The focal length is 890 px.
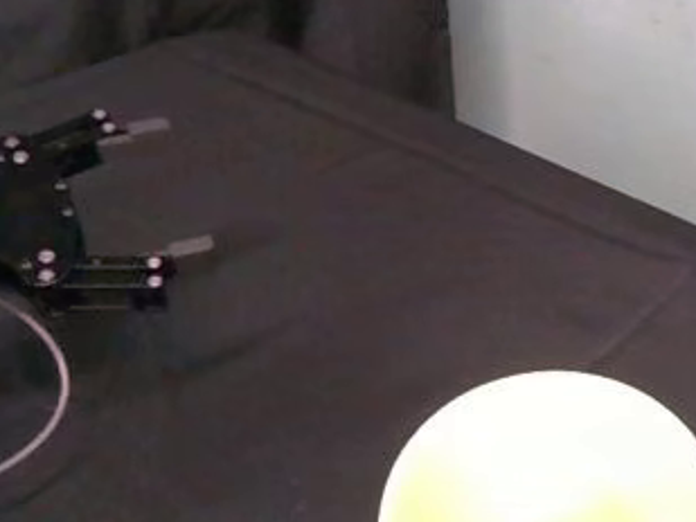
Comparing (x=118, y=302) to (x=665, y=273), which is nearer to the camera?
(x=118, y=302)

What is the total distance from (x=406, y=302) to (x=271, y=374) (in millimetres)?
89

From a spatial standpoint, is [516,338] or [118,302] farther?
[516,338]

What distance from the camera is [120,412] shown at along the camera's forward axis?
0.482m

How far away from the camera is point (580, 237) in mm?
547

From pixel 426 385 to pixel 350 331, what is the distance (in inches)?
2.53

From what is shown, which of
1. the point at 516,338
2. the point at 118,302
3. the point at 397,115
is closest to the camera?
the point at 118,302

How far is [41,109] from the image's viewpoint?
2.644 feet

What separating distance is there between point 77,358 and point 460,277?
22.1 centimetres

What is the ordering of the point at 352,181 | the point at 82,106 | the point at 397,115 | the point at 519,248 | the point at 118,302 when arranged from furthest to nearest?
the point at 82,106
the point at 397,115
the point at 352,181
the point at 519,248
the point at 118,302

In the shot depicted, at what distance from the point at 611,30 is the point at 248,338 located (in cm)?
55.2

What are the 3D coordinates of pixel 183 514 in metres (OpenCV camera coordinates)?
(-0.074, 0.117, 0.420)

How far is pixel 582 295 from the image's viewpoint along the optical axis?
50.2 cm

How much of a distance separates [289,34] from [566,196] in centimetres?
46.1

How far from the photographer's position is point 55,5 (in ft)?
2.745

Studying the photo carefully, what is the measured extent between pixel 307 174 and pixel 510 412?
504 mm

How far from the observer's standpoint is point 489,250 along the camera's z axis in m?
0.550

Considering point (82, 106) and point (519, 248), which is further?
point (82, 106)

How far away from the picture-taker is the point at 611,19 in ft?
2.838

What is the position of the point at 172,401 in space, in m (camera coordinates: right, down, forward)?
(-0.090, 0.074, 0.483)

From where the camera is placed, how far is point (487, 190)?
0.607 meters

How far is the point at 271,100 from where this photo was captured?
0.765m

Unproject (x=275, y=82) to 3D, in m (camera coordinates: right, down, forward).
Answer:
(-0.059, -0.154, 0.793)
